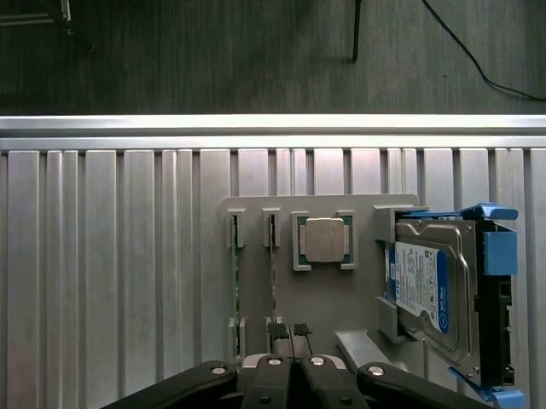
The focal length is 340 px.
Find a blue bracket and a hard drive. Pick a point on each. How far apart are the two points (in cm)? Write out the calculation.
Blue bracket: at (505, 396), depth: about 19.2 cm
Hard drive: at (435, 285), depth: about 24.5 cm
Difference across the image: about 5.5 cm
Depth difference = 24.5 - 19.2 = 5.3 cm
Straight-line distance = sqrt(difference across the image^2 + depth difference^2) = sqrt(5.5^2 + 5.3^2) = 7.6 cm
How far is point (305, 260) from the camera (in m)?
0.34
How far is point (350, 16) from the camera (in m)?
1.24
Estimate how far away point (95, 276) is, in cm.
34.5
